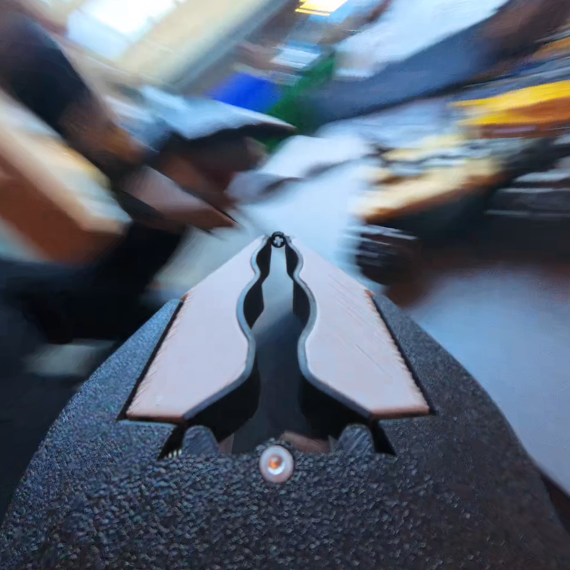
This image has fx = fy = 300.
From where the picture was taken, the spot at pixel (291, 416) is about 24.4 centimetres away.
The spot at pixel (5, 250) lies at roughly 151.1 centimetres from the camera.
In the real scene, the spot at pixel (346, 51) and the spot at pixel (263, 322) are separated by 47.0 centimetres, point to point.
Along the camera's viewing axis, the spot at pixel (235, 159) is 25.1 centimetres out.
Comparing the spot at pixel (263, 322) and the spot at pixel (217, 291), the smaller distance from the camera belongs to the spot at pixel (217, 291).
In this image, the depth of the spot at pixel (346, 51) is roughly 48.9 centimetres.
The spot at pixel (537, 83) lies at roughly 25.0 centimetres from the camera.
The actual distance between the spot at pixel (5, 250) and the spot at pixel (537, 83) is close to 207.0 centimetres.
